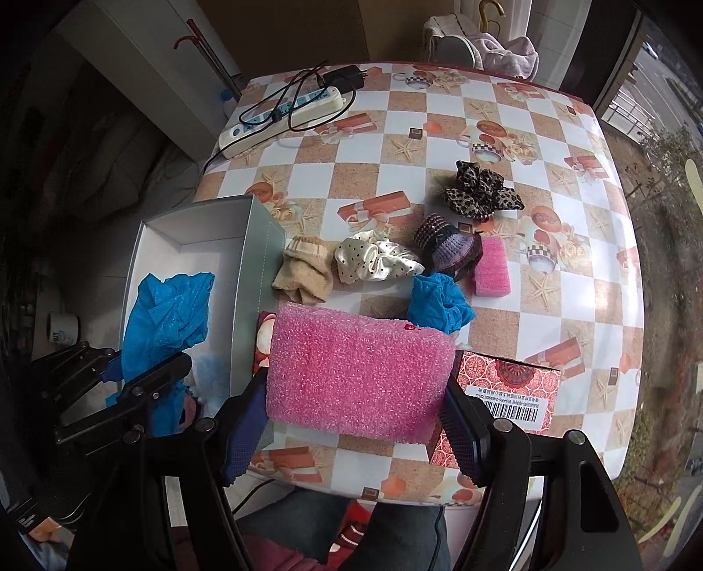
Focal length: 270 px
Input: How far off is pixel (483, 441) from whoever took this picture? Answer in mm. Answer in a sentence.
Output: Along the camera's viewing axis, pixel (483, 441) is 66 millimetres out.
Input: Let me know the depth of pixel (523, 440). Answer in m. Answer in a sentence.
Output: The camera is separated from pixel (523, 440) by 0.061 metres.
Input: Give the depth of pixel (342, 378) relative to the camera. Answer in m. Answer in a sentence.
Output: Looking through the camera, pixel (342, 378) is about 0.099 metres away.
